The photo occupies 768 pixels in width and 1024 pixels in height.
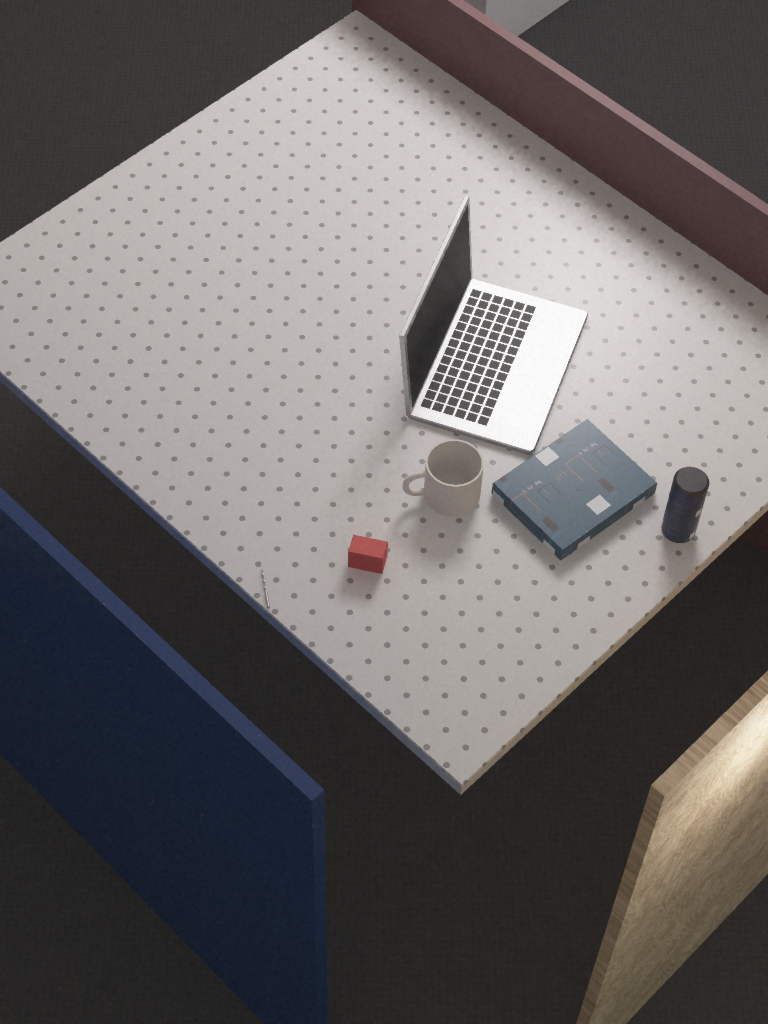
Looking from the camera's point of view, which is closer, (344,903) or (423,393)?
(423,393)

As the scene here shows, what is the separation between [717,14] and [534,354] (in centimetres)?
180.2

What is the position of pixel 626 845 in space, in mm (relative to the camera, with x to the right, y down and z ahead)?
(422, 581, 3236)

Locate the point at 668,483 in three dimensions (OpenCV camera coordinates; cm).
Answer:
(44.3, -4.4, 289.4)

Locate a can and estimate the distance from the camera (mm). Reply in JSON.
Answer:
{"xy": [685, 504], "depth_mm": 2743}

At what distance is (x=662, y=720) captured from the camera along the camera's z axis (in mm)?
3376

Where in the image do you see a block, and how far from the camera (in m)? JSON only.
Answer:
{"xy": [367, 554], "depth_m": 2.758}

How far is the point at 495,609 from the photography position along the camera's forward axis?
2.759 m

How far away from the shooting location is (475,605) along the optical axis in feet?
9.061

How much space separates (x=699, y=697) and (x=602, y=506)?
714 mm

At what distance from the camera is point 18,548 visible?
241.4 centimetres

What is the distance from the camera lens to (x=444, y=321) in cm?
299.9

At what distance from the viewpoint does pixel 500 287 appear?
3.099m

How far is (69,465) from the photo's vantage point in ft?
12.040

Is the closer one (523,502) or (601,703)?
(523,502)

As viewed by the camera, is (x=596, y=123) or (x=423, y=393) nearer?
(x=423, y=393)

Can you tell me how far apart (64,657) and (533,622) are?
68.6cm

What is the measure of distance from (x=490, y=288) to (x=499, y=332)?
96mm

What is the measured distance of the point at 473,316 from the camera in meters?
3.062
